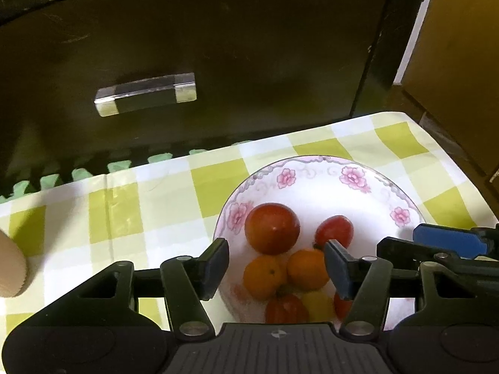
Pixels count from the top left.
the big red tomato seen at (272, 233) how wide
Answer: 4.2 cm
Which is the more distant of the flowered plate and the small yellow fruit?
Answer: the flowered plate
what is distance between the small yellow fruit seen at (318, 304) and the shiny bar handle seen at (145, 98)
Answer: 21.0 cm
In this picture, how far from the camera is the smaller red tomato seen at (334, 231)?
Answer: 21.9 cm
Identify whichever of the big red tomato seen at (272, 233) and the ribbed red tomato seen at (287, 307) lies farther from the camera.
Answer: the big red tomato
